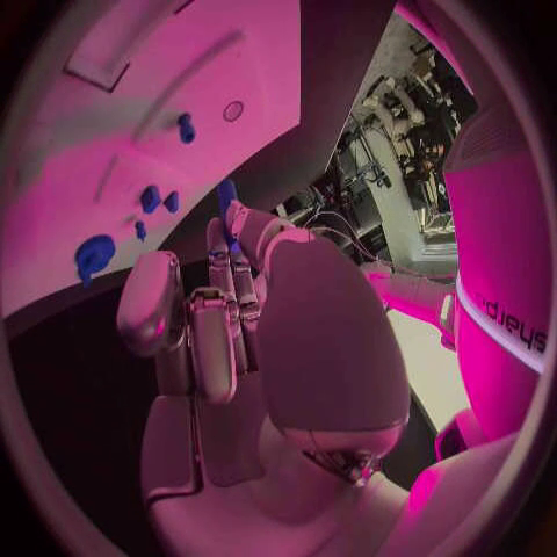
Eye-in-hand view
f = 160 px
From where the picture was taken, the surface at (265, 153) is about 0.23 metres away.
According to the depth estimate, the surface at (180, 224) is 0.26 metres from the camera.
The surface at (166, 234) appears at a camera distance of 0.26 metres.
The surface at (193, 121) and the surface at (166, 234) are 0.21 metres apart.
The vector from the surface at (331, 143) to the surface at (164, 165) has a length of 0.38 metres.
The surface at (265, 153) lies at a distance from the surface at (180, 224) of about 0.19 metres.
